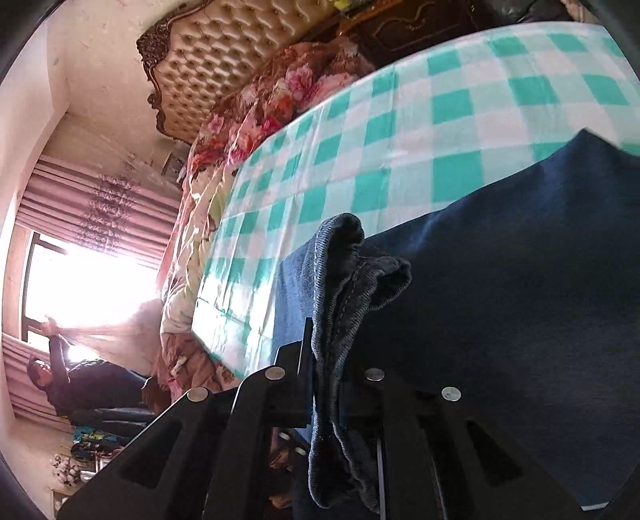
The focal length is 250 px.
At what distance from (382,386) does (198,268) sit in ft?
2.947

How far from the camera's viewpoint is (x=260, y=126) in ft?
2.674

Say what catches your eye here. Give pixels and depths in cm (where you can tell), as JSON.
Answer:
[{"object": "dark wooden nightstand", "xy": [419, 20]}, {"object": "floral quilt", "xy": [281, 92], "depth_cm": 78.4}, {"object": "person", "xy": [53, 375]}, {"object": "pants", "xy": [348, 271]}]

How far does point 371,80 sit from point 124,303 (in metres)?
2.693

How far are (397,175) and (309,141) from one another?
263mm

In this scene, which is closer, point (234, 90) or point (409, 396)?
point (409, 396)

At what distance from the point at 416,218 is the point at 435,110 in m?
0.160

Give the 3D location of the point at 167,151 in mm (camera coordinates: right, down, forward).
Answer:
(-1776, -1293, 2182)

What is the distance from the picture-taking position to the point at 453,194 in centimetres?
20.7

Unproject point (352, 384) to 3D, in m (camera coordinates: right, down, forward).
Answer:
(0.010, 0.040, 0.076)

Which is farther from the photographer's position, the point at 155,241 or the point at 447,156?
the point at 155,241

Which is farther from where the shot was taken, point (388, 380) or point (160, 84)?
point (160, 84)

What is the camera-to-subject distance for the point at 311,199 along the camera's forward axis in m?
0.385

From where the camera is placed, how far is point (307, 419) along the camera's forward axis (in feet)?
0.214

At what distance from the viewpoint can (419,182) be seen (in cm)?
24.2

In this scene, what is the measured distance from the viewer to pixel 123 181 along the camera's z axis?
1.898 m

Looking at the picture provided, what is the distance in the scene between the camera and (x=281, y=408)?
0.067 meters

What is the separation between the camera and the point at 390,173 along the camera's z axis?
0.275 meters
